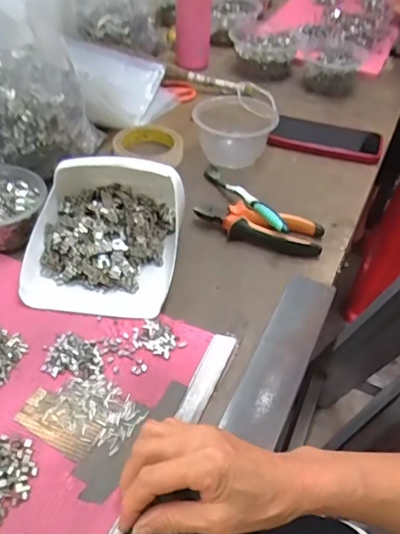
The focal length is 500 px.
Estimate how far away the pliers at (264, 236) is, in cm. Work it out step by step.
Edges: (193, 212), (322, 246)
Real span across the line of sight ≈ 15.9 cm
Span in the image = sqrt((322 - 193)^2 + (246 - 212)^2) = 133 px
Depth = focal length * real span / span in the image = 500 * 15.9 / 133 = 59.8 cm
